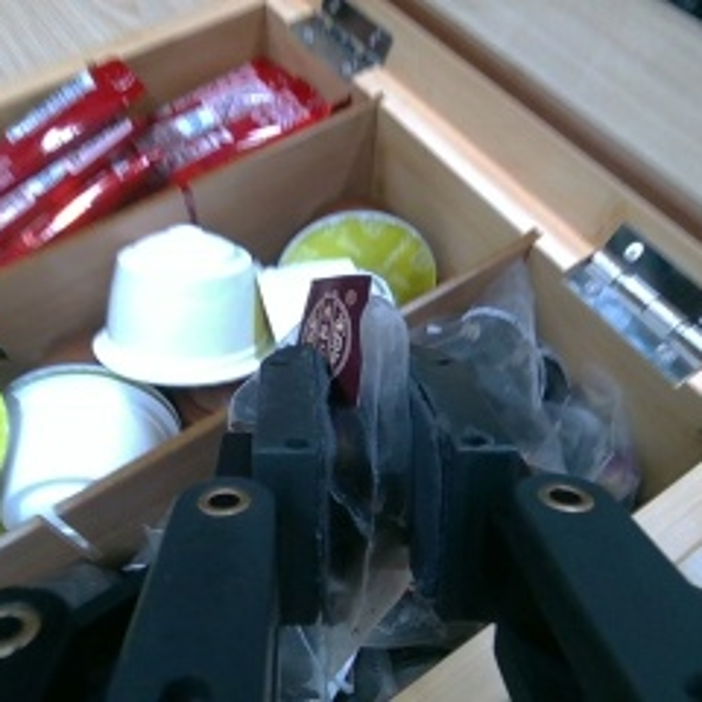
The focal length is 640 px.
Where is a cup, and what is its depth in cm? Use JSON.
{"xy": [182, 337], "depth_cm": 16.6}
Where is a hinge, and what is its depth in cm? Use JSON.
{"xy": [674, 323], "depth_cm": 15.5}
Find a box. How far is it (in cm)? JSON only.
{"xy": [463, 141], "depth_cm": 18.9}
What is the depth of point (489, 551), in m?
0.078
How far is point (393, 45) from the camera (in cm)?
20.5
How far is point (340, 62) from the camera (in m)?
0.213
